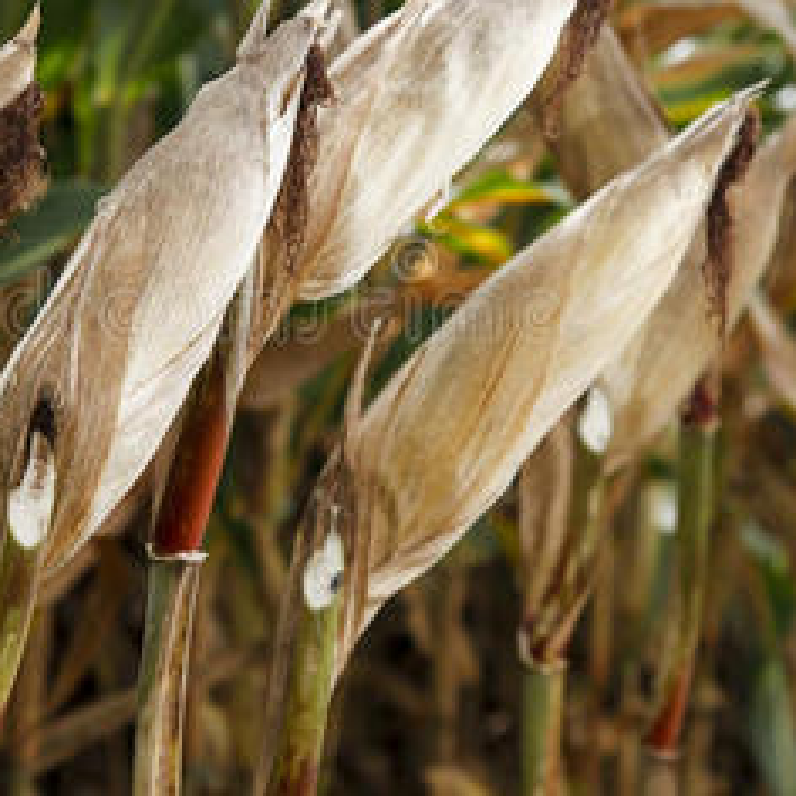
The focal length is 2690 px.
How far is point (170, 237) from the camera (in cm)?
84.3
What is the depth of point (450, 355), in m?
0.942
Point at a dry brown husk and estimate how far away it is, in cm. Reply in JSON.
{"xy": [433, 99], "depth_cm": 90.4}
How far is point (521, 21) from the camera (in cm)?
91.4
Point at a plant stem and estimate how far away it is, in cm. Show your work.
Pixel: (686, 585)
Endpoints: (669, 753), (709, 416)
Size in the image = sqrt((709 - 669)^2 + (753 - 416)^2) = 339 px
True size: about 14.3 cm
Distance from the camera = focal length * true size / size in the image = 2690 * 14.3 / 339 = 113.5 cm
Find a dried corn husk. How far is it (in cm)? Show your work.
Pixel: (521, 359)
Endpoints: (352, 635), (750, 96)
Size in the image = sqrt((750 - 352)^2 + (635 - 96)^2) = 670 px
True size: about 23.6 cm
Distance from the camera = focal length * true size / size in the image = 2690 * 23.6 / 670 = 94.8 cm
